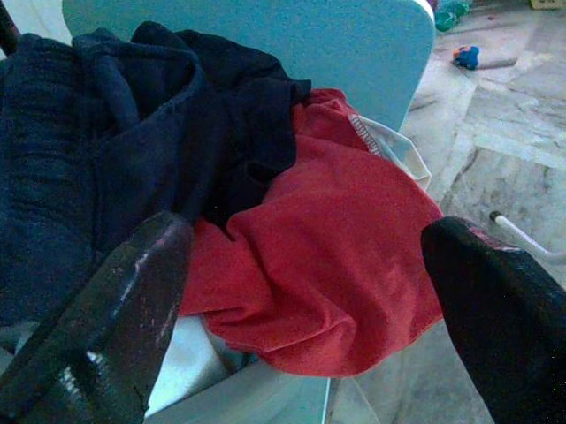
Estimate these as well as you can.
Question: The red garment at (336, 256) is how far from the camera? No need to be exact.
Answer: 16 centimetres

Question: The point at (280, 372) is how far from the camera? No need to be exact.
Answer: 16 centimetres

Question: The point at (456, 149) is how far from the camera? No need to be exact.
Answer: 107 centimetres

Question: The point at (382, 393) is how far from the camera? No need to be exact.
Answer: 69 centimetres

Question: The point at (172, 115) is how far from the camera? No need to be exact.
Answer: 19 centimetres

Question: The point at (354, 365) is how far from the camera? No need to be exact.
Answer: 16 centimetres

